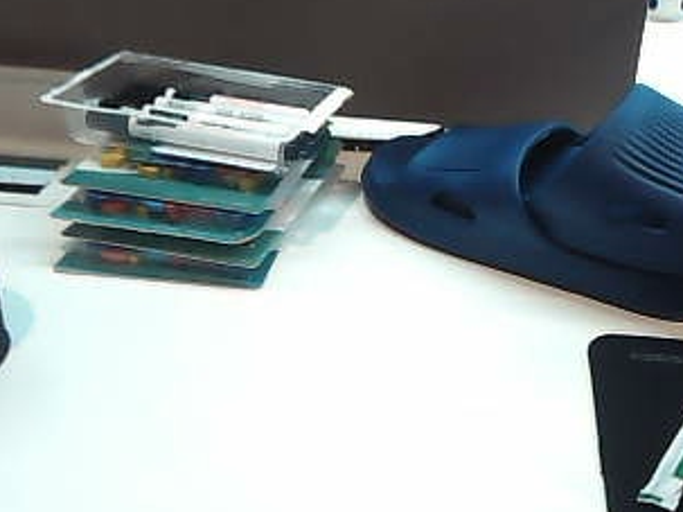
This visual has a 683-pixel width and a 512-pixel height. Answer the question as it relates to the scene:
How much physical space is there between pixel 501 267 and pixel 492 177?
2.36 inches

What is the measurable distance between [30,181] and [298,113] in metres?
0.211

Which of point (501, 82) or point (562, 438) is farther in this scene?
point (501, 82)

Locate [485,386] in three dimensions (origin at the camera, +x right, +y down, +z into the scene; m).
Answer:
(0.079, 0.072, 0.558)

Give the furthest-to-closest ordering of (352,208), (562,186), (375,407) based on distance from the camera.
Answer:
(352,208) → (562,186) → (375,407)

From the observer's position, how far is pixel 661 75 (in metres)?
0.992

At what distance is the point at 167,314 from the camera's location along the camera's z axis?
62.1 cm

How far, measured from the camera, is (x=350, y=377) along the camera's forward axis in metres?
0.566

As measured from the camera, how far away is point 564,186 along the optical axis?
2.021ft

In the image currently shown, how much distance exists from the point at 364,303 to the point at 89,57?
34.6 centimetres

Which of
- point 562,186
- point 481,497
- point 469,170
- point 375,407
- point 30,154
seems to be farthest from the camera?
point 30,154

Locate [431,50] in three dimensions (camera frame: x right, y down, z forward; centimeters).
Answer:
(6.9, -15.8, 78.9)

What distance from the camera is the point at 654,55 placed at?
104.6 centimetres

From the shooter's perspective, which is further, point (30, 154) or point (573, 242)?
point (30, 154)

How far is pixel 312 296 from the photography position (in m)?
0.638

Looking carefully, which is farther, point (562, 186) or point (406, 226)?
point (406, 226)

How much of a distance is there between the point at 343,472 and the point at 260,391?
0.259 feet

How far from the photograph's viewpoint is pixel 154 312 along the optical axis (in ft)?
2.045

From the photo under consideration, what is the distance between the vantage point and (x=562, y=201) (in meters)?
0.618

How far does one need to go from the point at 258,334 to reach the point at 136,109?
0.646 feet

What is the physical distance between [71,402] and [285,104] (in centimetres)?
26.0

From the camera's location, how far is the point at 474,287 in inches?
25.51

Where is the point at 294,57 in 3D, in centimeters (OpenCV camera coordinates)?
(-3.6, -15.4, 81.0)
